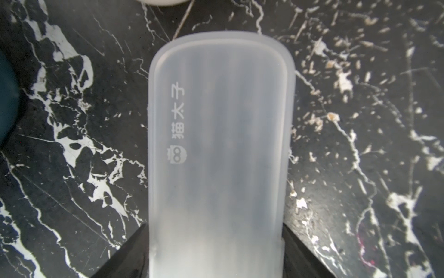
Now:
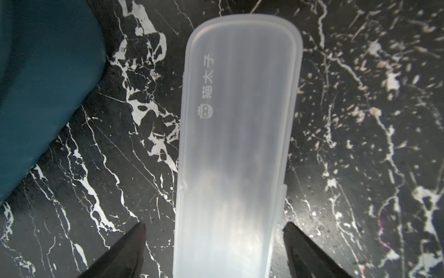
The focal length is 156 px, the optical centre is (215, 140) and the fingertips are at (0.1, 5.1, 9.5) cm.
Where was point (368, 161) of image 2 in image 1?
[336, 173]
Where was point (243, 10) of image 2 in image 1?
[173, 21]
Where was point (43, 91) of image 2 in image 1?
out of view
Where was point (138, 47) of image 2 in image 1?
[60, 75]
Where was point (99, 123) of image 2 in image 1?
[25, 171]
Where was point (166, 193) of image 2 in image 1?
[118, 243]
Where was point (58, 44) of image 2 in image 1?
out of view
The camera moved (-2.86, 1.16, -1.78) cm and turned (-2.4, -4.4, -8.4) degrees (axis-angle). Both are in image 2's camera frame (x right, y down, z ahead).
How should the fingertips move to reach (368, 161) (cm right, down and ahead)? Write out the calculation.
In image 1: (336, 173)
Lens distortion: small
Without the rotation = (336, 173) rotated by (2.4, 4.4, 8.4) degrees = (349, 187)
Shift in y = 187 - 161 = 26 px
Pixels from centre = 187 - 140 = 47 px
Depth = (focal length × move down - pixels from centre × move ahead) / shift = (156 × 1.16 - 47 × (-1.78)) / 26 = (180.96 - (-83.66)) / 26 = 264.62 / 26 = 10.2 cm
Right of the camera = (x - centre x) × depth / focal length = (368 - 215) × 10.2 / 156 = 10.0 cm
Down from the camera = (y - centre y) × depth / focal length = (161 - 140) × 10.2 / 156 = 1.4 cm
From the fingertips = (right, down, depth) - fingertips = (10.0, 1.4, 10.2) - (0.1, 5.1, 9.5) = (9.9, -3.7, 0.7) cm
Between the fingers? no
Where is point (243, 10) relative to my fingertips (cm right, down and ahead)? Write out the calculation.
In image 1: (173, 21)
Lens distortion: small
Without the rotation = (173, 21) rotated by (2.4, 4.4, 8.4) degrees = (203, 8)
Shift in x = 203 - 243 = -40 px
Pixels from centre = 203 - 215 = -12 px
Depth = (focal length × move right - pixels from centre × move ahead) / shift = (156 × (-2.86) - (-12) × (-1.78)) / (-40) = (-446.16 - 21.36) / (-40) = -467.52 / (-40) = 11.7 cm
Right of the camera ≈ 2.1 cm
Down from the camera ≈ -9.1 cm
From the fingertips = (right, down, depth) - fingertips = (2.1, -9.1, 11.7) - (0.1, 5.1, 9.5) = (2.0, -14.2, 2.2) cm
Between the fingers? no
